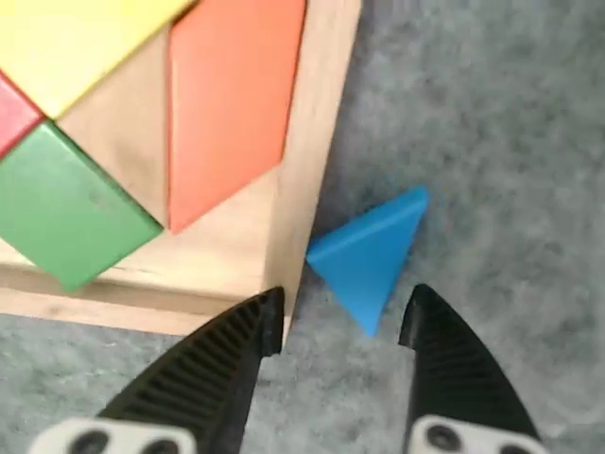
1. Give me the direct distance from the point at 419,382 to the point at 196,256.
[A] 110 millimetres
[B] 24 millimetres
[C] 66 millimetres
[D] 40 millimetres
C
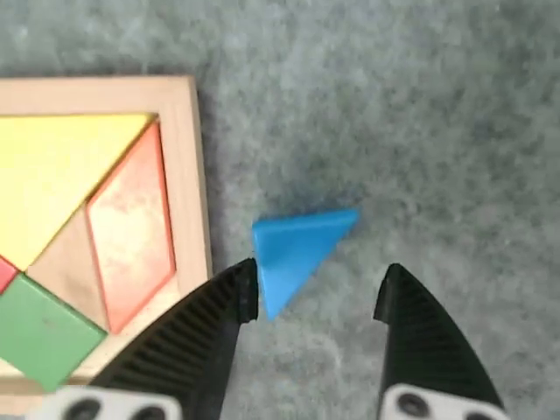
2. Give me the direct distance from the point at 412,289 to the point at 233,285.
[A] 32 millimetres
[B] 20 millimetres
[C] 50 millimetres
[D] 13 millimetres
C
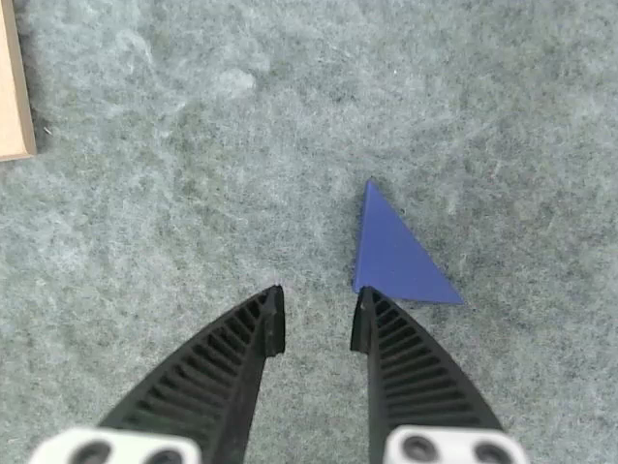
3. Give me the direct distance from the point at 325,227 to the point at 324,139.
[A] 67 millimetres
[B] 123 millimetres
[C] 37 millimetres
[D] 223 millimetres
C
